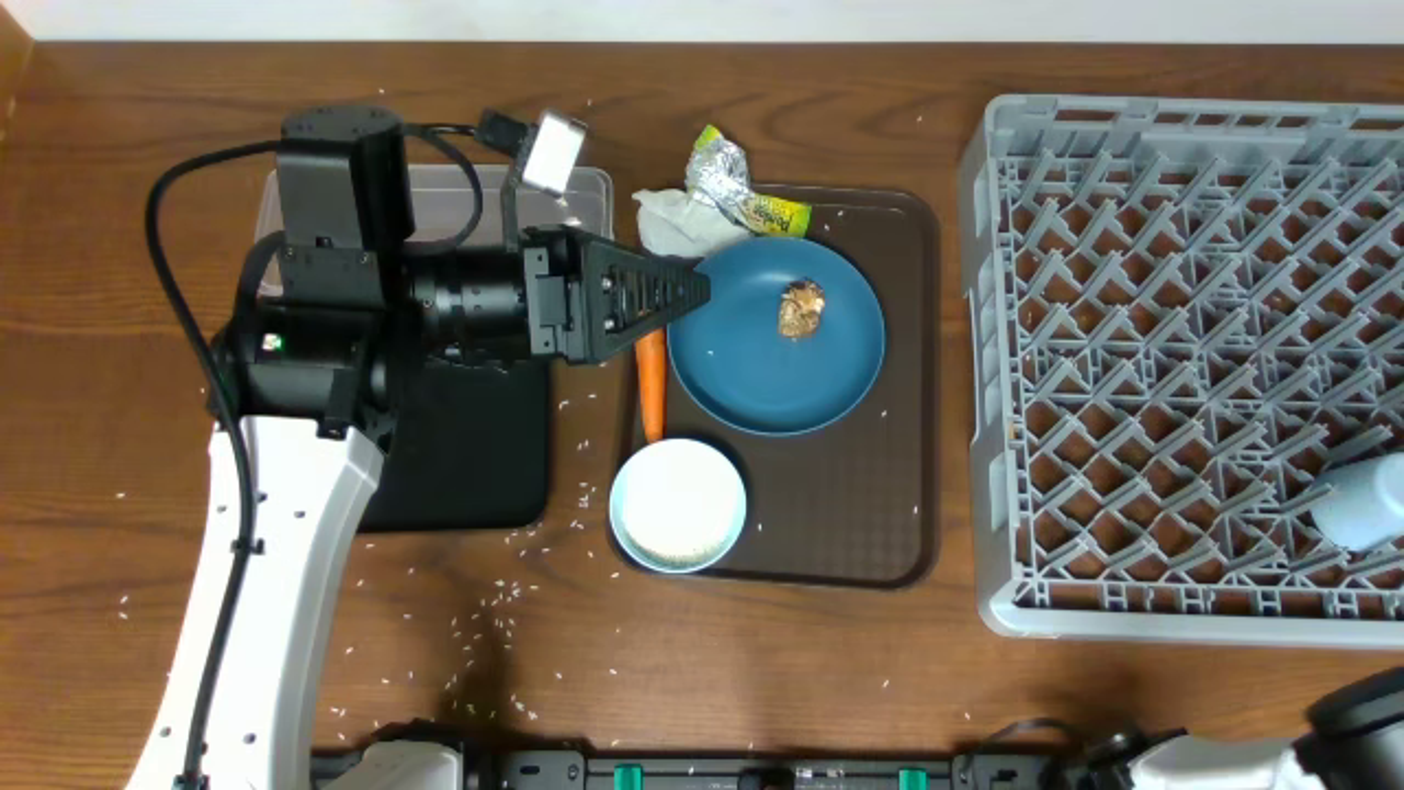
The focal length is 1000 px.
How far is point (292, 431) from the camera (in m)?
0.446
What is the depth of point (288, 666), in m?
0.421
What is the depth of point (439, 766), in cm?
65.6
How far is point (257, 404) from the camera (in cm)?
45.1
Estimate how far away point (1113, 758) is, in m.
0.710
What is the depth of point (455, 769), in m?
0.675
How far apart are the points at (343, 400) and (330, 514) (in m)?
0.051
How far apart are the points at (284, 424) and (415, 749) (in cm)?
32.1
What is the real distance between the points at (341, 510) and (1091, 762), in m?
0.563
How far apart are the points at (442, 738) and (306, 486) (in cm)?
32.7
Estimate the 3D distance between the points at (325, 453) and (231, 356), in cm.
6.8
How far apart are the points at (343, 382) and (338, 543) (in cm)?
7.4
